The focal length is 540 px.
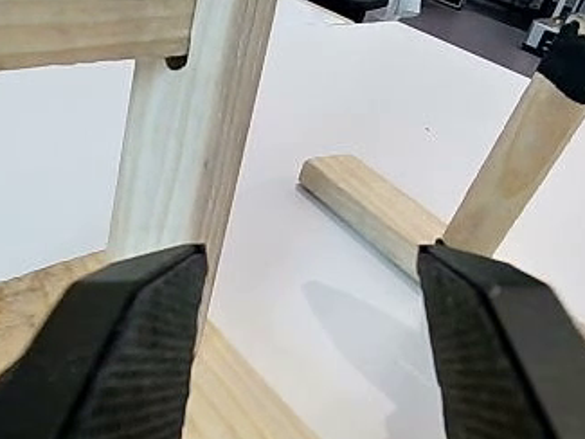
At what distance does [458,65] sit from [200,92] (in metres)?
0.55

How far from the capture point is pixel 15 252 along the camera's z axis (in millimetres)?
247

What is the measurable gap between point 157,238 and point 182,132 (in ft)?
0.11

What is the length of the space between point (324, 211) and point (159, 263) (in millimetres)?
246

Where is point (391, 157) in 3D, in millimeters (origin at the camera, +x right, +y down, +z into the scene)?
(74, -46, 402)

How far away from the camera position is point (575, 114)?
212 mm

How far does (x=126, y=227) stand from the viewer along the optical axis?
0.17 metres

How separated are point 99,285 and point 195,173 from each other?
8.4 cm

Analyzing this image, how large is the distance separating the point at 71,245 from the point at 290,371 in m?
0.12

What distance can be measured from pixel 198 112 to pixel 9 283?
10.3cm

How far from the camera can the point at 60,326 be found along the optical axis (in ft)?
0.22

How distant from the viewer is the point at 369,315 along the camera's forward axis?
0.850 ft

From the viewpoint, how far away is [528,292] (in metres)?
0.07

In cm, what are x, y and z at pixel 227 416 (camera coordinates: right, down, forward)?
(-2.0, 6.2, 17.2)

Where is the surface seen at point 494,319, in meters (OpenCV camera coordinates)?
(0.025, 0.012, 0.067)

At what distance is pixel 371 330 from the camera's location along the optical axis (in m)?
0.25

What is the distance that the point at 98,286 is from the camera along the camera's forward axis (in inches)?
2.92

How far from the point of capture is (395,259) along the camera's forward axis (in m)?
0.29
